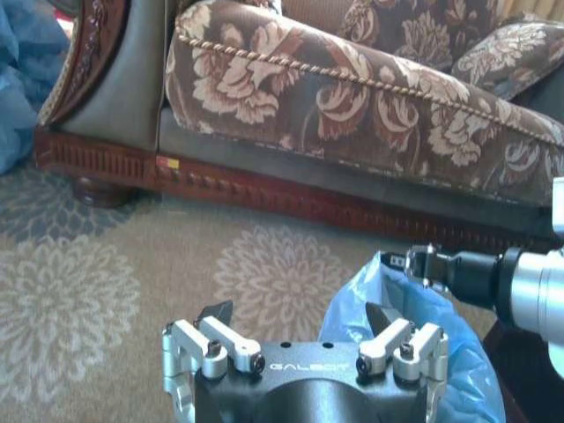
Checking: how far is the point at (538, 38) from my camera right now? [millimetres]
1084mm.
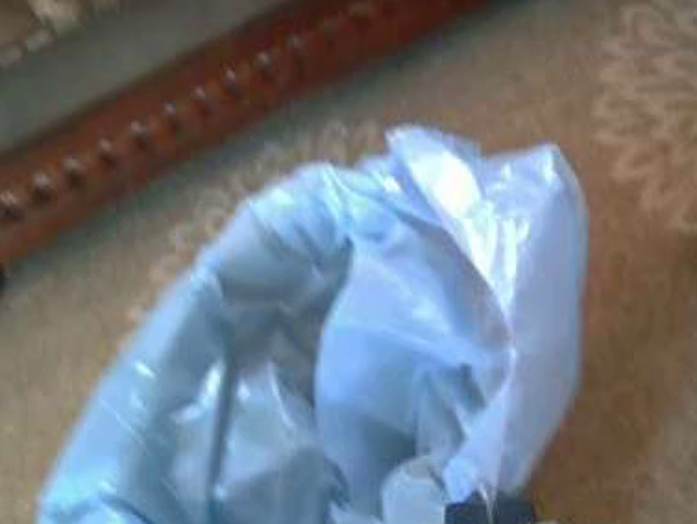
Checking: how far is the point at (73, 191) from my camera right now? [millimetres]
777mm.
